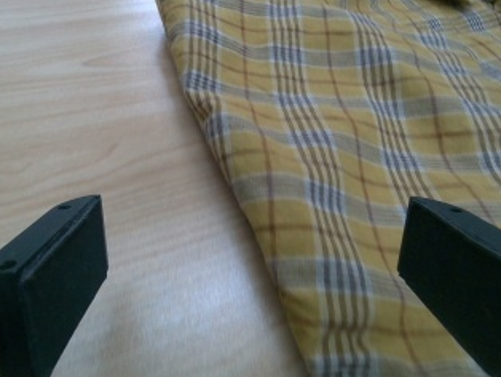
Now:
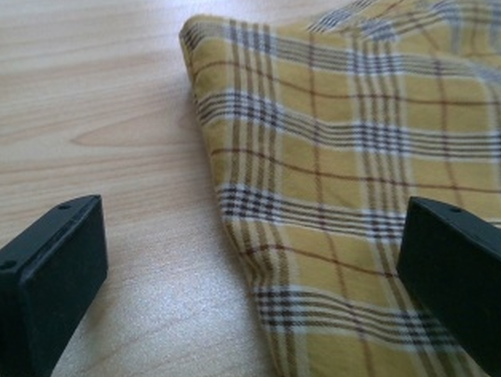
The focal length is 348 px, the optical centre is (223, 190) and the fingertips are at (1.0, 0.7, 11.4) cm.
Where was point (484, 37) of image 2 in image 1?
[366, 1]
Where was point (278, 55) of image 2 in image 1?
[219, 5]
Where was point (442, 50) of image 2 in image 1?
[331, 4]
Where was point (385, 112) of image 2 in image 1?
[289, 39]
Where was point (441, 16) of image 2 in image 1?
out of view
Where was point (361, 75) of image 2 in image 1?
[275, 18]
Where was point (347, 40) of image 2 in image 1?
out of view
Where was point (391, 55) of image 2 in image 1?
[295, 6]
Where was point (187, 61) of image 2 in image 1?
[160, 8]
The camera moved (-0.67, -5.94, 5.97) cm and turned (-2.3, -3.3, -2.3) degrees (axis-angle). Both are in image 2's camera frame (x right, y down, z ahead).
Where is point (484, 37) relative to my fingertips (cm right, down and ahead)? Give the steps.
Same point in image 1: (366, 1)
Lens distortion: small
Without the rotation = (366, 1) rotated by (2.3, 3.3, 2.3) degrees = (402, -16)
Disparity in x = 402 - 484 = -82 px
Pixels from centre = 402 - 223 = 179 px
Depth = (focal length * move right - pixels from centre * move ahead) / disparity = (348 * (-0.67) - 179 * 5.97) / (-82) = (-233.16 - 1068.63) / (-82) = -1301.79 / (-82) = 15.9 cm
Right of the camera ≈ 12.1 cm
Down from the camera ≈ -7.1 cm
Offset = (right, down, depth) - fingertips = (12.1, -7.1, 15.9) - (1.0, 0.7, 11.4) = (11.1, -7.8, 4.5) cm
Would the fingertips close on that exact spot? no
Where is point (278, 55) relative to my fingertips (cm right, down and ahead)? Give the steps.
Same point in image 1: (219, 5)
Lens distortion: small
Without the rotation = (219, 5) rotated by (2.3, 3.3, 2.3) degrees = (247, -13)
Disparity in y = -13 - 55 = -68 px
Pixels from centre = -13 - 190 = -203 px
Depth = (focal length * move down - pixels from centre * move ahead) / disparity = (348 * (-5.94) - (-203) * 5.97) / (-68) = (-2067.12 - (-1211.91)) / (-68) = -855.21 / (-68) = 12.6 cm
Right of the camera = (x - centre x) * depth / focal length = (278 - 223) * 12.6 / 348 = 2.0 cm
Down from the camera = (y - centre y) * depth / focal length = (55 - 190) * 12.6 / 348 = -4.9 cm
Offset = (right, down, depth) - fingertips = (2.0, -4.9, 12.6) - (1.0, 0.7, 11.4) = (1.0, -5.6, 1.2) cm
Would the fingertips close on that exact spot? no
